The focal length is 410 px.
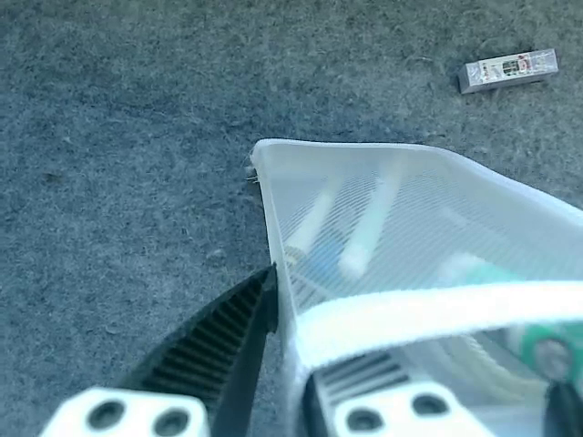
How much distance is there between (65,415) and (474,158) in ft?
0.911

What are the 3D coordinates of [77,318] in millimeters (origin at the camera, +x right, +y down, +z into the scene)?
(-143, 66, 277)

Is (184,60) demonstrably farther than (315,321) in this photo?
Yes

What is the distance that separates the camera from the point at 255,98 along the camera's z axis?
0.285 m

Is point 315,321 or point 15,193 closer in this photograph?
point 315,321

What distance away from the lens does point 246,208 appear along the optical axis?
0.281 meters

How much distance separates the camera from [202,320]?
10.5cm

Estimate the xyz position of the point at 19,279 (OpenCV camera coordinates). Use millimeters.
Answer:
(-183, 41, 278)

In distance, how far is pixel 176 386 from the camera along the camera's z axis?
8.4 cm

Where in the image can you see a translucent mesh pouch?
(410, 219)

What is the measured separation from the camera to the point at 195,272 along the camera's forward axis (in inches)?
10.95

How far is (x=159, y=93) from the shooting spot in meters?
0.286

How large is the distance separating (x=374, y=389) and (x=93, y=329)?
24.7 cm

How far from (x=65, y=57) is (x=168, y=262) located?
6.34 inches

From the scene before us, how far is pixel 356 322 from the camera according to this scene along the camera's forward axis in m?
0.102

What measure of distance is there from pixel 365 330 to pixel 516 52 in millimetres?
274

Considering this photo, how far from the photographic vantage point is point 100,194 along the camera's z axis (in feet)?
0.925
